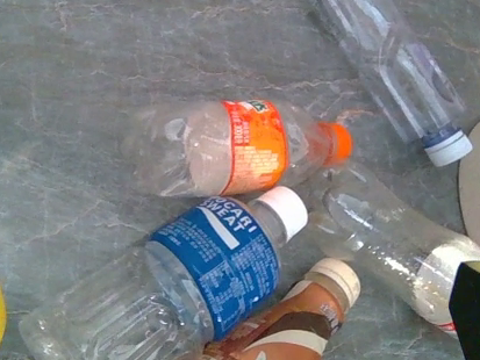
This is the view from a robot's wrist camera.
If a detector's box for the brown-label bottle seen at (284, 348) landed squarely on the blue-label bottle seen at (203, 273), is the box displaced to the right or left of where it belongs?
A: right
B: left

B

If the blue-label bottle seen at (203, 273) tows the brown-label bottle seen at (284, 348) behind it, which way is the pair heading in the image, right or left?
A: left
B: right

A

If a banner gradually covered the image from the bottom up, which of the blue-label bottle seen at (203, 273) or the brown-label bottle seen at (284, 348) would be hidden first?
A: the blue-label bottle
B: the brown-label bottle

B

